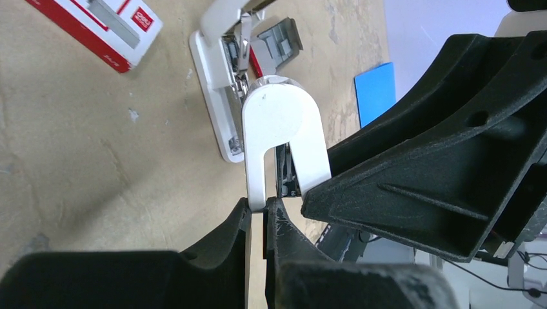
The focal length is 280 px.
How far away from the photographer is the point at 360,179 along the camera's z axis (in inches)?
4.79

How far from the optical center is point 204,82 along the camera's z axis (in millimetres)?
204

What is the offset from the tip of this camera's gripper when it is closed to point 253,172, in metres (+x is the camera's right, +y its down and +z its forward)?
(-0.002, -0.019, -0.030)

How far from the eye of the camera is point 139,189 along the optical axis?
0.171 m

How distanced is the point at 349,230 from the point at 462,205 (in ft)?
1.120

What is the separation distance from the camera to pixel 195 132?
0.207 metres

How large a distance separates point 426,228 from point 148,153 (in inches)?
6.44

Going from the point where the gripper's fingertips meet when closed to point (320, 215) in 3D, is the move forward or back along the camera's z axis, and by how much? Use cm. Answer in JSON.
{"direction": "back", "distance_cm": 2.1}

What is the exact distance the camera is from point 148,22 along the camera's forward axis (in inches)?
6.26

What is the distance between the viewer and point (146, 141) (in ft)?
0.571

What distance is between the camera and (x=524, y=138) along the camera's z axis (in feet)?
0.359

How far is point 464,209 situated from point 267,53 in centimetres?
21.1

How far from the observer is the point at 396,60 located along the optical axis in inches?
27.76

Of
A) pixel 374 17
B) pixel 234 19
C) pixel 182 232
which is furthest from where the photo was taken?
pixel 374 17

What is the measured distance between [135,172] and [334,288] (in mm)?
167

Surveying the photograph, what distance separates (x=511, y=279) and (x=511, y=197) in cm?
85.1

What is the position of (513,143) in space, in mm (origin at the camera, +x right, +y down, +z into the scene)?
(97, -5, 113)

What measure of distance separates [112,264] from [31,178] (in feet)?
0.444

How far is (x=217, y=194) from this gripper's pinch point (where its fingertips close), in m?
0.087

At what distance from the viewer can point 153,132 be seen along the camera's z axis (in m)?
0.178

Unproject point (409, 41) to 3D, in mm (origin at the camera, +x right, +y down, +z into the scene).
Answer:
(323, -282, 670)

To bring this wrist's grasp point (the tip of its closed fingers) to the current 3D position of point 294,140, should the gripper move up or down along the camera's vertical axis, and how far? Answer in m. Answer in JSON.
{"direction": "up", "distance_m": 0.032}

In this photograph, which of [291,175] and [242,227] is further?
[291,175]

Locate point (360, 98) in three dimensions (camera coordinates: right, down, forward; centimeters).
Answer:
(15.1, -10.7, 50.8)

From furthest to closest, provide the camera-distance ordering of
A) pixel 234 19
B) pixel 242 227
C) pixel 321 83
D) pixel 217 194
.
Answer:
pixel 321 83 → pixel 217 194 → pixel 234 19 → pixel 242 227

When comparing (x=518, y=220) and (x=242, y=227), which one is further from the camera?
(x=518, y=220)

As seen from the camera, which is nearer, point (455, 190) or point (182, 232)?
point (455, 190)
